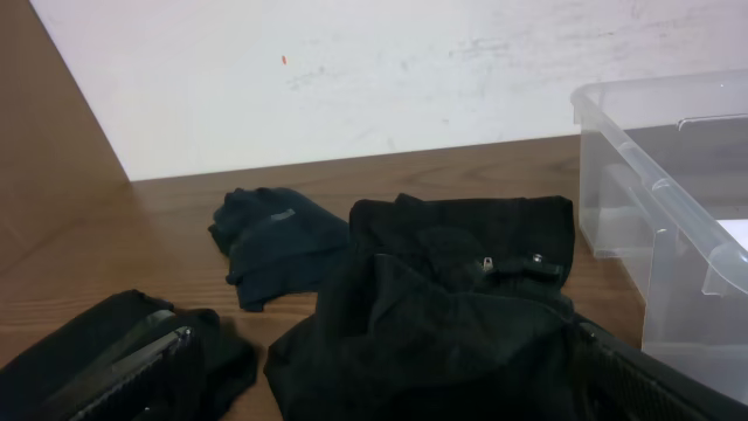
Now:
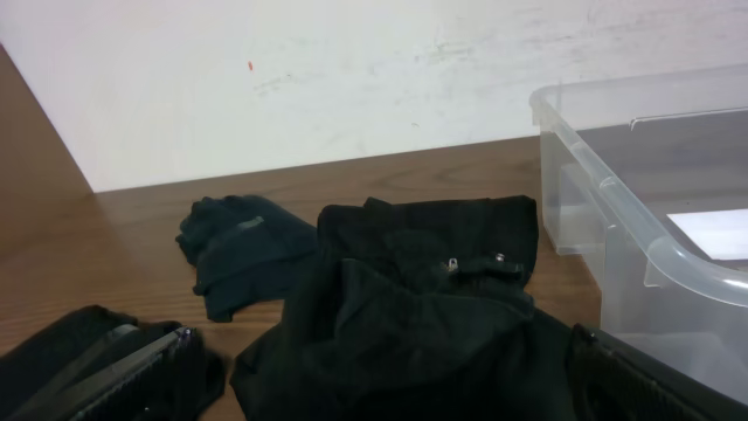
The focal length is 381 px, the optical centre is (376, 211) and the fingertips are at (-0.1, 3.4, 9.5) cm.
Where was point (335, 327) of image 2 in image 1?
[370, 322]
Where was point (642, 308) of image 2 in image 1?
[690, 315]
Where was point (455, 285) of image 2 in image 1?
[491, 285]
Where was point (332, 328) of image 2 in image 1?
[366, 322]
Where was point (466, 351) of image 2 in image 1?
[505, 352]
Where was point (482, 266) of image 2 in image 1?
[519, 266]
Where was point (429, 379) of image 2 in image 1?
[466, 378]
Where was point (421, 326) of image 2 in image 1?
[457, 325]
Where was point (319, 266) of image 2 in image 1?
[352, 260]
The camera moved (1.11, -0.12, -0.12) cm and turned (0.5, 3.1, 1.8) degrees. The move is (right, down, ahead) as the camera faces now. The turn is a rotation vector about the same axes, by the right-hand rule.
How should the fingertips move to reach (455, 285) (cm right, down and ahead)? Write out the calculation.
Same point in image 1: (491, 285)
Lens distortion: small
Corrected for the turn = (491, 285) rotated by (-0.5, -3.1, -1.8) degrees = (471, 284)
Disparity in x = 471 − 455 = 16 px
Pixels from centre = 471 − 376 = 95 px
Depth = (focal length × move right − pixels from centre × move ahead) ÷ disparity = (381 × 1.11 − 95 × (-0.12)) ÷ 16 = (422.91 − (-11.4)) ÷ 16 = 434.31 ÷ 16 = 27.1 cm
Right of the camera = (x − centre x) × depth ÷ focal length = (455 − 376) × 27.1 ÷ 381 = 5.6 cm
Down from the camera = (y − centre y) × depth ÷ focal length = (285 − 211) × 27.1 ÷ 381 = 5.3 cm
From the fingertips = (right, down, depth) − fingertips = (5.6, 5.3, 27.1) − (-0.1, 3.4, 9.5) = (5.7, 1.9, 17.6) cm
Is that point where the fingertips would close? no
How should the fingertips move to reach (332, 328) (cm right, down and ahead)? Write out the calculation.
Same point in image 1: (366, 322)
Lens distortion: small
Corrected for the turn = (366, 322) rotated by (-0.5, -3.1, -1.8) degrees = (349, 327)
Disparity in x = 349 − 332 = 17 px
Pixels from centre = 349 − 376 = -27 px
Depth = (focal length × move right − pixels from centre × move ahead) ÷ disparity = (381 × 1.11 − (-27) × (-0.12)) ÷ 17 = (422.91 − 3.24) ÷ 17 = 419.67 ÷ 17 = 24.7 cm
Right of the camera = (x − centre x) × depth ÷ focal length = (332 − 376) × 24.7 ÷ 381 = -2.9 cm
Down from the camera = (y − centre y) × depth ÷ focal length = (328 − 211) × 24.7 ÷ 381 = 7.6 cm
From the fingertips = (right, down, depth) − fingertips = (-2.9, 7.6, 24.7) − (-0.1, 3.4, 9.5) = (-2.8, 4.2, 15.2) cm
Is that point where the fingertips would close? no
